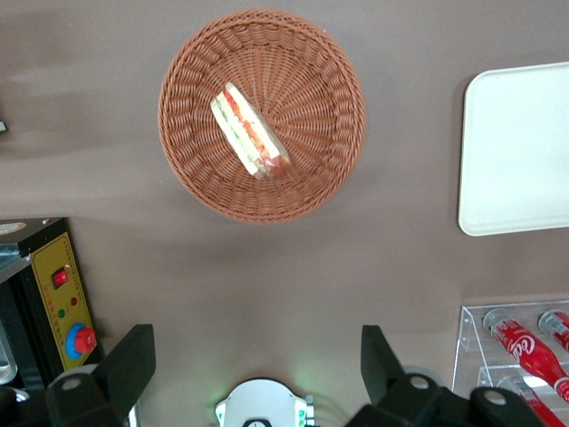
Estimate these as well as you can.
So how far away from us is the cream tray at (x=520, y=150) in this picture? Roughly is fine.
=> 0.56m
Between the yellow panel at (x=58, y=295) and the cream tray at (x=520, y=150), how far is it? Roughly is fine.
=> 0.78m
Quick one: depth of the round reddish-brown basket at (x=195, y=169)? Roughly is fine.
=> 0.54m
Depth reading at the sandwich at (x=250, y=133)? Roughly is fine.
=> 0.46m
